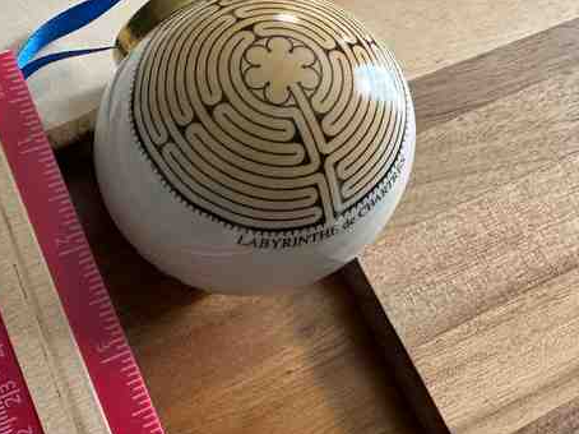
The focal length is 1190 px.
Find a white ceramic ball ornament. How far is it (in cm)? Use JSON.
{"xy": [250, 134], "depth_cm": 24.1}
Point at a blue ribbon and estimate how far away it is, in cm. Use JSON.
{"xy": [69, 27], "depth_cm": 31.4}
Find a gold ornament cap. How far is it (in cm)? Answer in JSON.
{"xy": [175, 4], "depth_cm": 27.5}
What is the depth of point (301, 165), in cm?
24.1
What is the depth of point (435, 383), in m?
0.290
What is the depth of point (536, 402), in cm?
29.2
